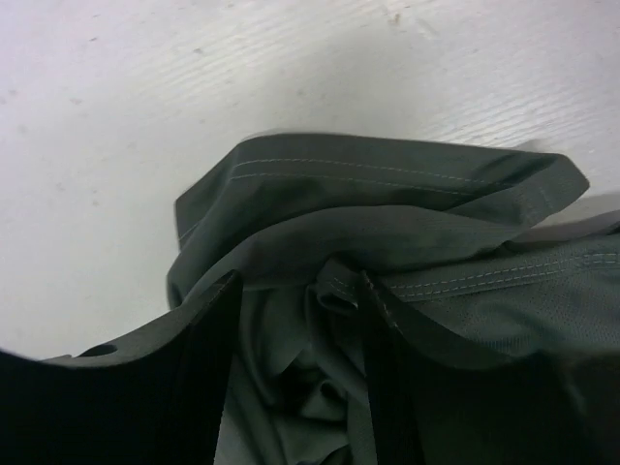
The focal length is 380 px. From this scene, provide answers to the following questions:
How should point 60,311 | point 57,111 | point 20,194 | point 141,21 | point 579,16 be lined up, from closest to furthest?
point 579,16 → point 141,21 → point 57,111 → point 20,194 → point 60,311

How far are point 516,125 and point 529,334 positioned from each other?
83 mm

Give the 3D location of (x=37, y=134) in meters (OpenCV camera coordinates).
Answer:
(-0.136, -0.049, 0.182)

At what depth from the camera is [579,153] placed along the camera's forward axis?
0.147 metres

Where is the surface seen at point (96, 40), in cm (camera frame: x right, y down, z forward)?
(-9.3, -8.3, 15.8)

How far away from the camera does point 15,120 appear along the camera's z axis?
7.11 inches

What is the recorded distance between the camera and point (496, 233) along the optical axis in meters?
0.143

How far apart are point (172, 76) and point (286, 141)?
2.21 inches

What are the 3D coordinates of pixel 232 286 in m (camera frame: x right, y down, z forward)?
(-0.031, 0.019, 0.138)

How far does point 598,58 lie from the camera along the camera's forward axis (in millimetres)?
133

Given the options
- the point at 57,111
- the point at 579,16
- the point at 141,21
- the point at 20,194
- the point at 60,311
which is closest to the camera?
the point at 579,16

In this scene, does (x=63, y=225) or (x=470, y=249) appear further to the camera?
(x=63, y=225)

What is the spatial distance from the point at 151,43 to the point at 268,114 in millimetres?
56

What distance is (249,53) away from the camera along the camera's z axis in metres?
0.151

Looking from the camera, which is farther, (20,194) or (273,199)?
(20,194)

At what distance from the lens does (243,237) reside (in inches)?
6.48

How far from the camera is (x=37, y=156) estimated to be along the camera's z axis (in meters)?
0.187

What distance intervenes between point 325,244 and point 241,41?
0.088 m

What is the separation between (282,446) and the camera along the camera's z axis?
189 mm

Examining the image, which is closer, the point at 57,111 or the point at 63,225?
the point at 57,111

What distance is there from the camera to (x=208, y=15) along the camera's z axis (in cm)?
14.7

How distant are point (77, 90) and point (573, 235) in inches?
8.99

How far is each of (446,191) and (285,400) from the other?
0.122m
